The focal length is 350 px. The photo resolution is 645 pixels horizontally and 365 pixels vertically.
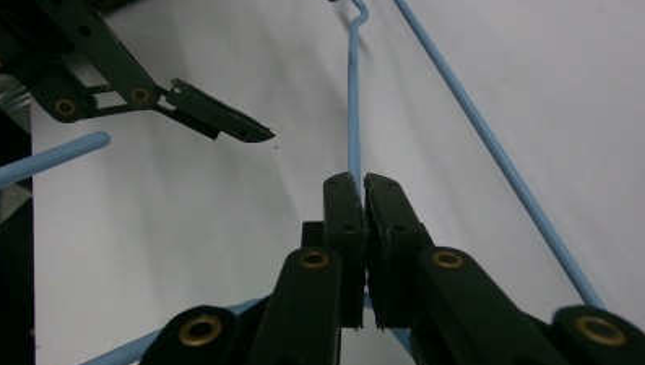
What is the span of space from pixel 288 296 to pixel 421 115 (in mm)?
146

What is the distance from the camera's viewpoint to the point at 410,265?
0.243 ft

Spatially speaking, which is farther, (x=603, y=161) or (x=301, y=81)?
(x=301, y=81)

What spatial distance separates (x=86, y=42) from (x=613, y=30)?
232 mm

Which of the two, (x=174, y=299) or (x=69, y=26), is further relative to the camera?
(x=174, y=299)

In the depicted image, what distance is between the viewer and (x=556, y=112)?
167 millimetres

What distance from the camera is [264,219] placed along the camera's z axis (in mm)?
181

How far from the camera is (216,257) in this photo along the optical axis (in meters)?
0.180

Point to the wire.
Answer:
[353,109]

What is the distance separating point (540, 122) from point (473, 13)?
7.6 cm

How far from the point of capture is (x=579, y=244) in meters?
0.145

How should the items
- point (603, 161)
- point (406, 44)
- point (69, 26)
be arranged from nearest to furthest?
point (69, 26) < point (603, 161) < point (406, 44)

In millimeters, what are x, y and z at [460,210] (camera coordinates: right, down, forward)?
(63, 13, 161)

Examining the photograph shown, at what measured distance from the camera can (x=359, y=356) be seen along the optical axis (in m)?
0.149

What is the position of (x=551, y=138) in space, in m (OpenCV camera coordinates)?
(0.107, -0.021, 0.163)

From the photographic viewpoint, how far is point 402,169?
174 millimetres

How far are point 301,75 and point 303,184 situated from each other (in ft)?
0.227

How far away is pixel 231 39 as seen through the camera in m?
0.233
